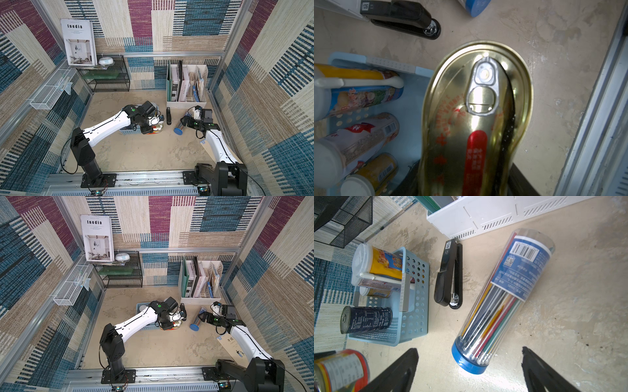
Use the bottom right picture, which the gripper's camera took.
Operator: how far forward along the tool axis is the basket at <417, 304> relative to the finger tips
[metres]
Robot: 0.172 m
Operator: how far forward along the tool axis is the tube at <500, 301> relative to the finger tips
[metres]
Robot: 0.077 m
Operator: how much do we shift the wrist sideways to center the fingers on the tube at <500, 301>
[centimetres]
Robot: right by 4.5 cm
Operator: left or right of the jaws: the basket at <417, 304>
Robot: left
